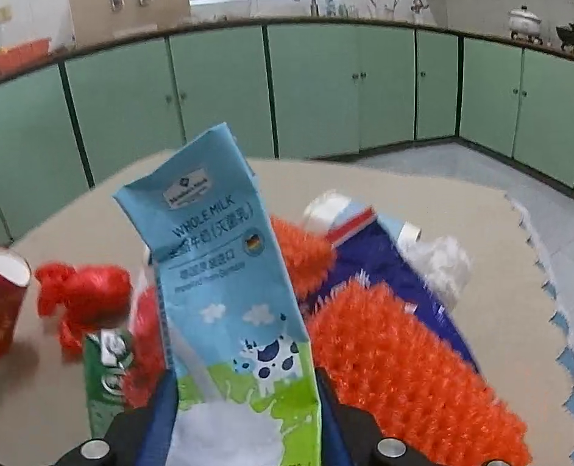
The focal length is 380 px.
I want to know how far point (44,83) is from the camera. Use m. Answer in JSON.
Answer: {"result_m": 1.198}
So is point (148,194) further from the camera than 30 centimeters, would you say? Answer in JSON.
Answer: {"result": false}
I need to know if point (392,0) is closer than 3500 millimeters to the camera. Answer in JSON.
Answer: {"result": true}
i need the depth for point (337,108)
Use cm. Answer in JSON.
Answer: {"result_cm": 188.5}
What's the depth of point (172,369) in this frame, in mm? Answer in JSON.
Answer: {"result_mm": 109}
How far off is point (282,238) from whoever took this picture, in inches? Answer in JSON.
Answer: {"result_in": 7.7}
